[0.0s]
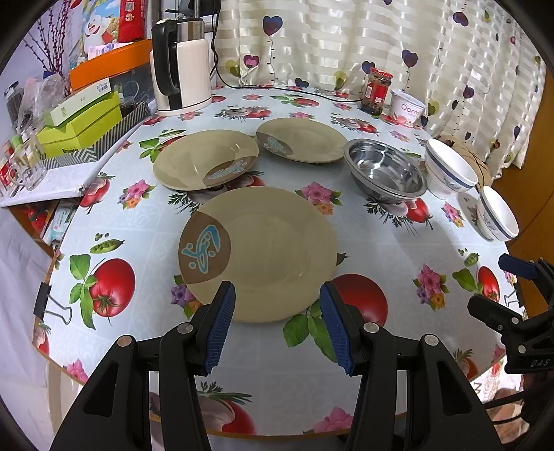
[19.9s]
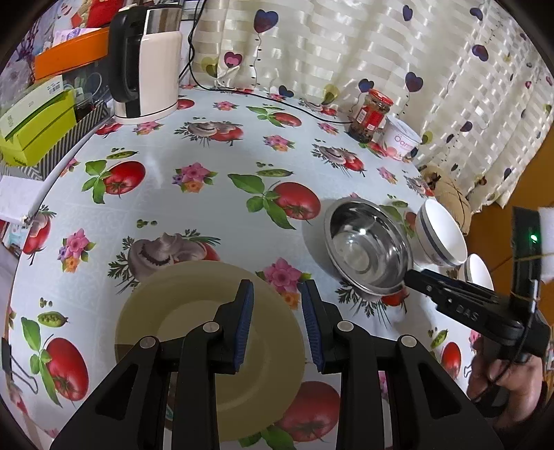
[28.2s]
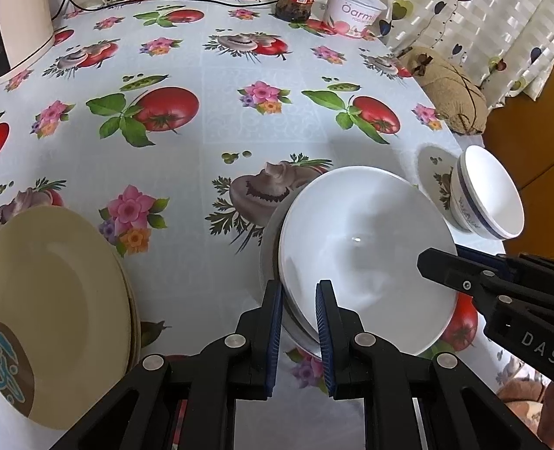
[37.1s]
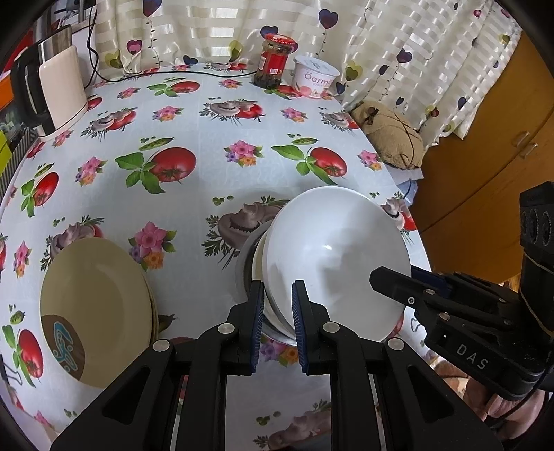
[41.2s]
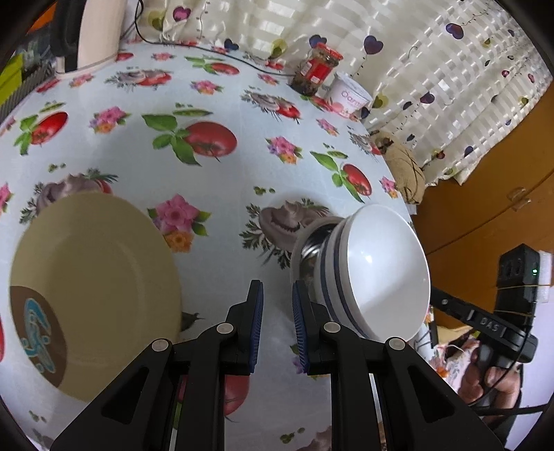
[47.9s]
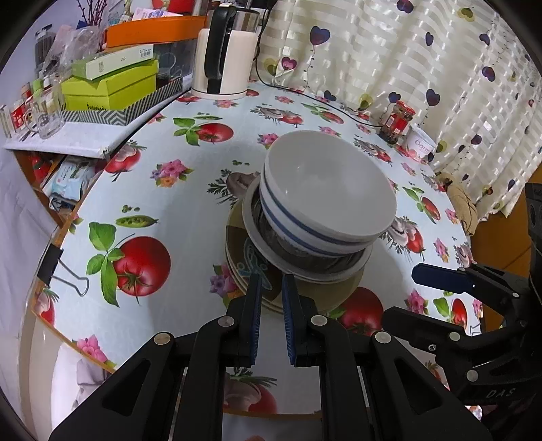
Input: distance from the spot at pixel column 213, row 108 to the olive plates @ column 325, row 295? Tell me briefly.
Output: Just about 41.0cm.
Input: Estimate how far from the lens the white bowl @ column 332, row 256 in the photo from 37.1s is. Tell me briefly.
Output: 17.2cm or so.
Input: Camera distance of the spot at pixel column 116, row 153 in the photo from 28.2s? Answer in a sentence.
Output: It's about 20.0cm away.
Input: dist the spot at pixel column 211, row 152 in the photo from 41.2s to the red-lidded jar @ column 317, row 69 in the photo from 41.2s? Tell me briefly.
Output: About 33.5cm, straight-line.
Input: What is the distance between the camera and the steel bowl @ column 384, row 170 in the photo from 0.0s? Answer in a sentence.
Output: It's 29.3cm away.
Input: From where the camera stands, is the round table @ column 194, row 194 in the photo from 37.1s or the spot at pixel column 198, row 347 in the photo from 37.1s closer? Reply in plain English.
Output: Should be the spot at pixel column 198, row 347 in the photo from 37.1s.
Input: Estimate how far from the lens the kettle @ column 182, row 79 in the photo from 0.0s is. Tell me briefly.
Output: 33.9cm from the camera.
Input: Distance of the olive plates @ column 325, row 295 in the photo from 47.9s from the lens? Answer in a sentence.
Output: That's 17.5cm.
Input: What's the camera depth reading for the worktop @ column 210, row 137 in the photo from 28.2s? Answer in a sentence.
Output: Its depth is about 22.7cm.
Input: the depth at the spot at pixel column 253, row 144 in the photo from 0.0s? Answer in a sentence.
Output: That's 28.7cm.
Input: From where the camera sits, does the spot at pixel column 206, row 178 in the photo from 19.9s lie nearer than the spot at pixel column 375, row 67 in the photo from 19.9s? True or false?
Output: true
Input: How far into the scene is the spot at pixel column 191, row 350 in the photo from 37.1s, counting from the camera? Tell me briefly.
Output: 6.8cm from the camera.
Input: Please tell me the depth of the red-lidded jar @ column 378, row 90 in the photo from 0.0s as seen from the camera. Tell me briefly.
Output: 42.0cm, roughly.
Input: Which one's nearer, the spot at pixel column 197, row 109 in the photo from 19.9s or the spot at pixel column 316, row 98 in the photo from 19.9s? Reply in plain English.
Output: The spot at pixel column 197, row 109 in the photo from 19.9s, by the look of it.
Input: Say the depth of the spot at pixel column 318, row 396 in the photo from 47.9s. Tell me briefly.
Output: Roughly 14.7cm from the viewpoint.
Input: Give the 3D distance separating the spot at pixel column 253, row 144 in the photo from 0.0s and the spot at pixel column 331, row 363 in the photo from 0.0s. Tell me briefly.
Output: Approximately 28.4cm.
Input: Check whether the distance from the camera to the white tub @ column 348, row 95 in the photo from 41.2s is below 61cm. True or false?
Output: true
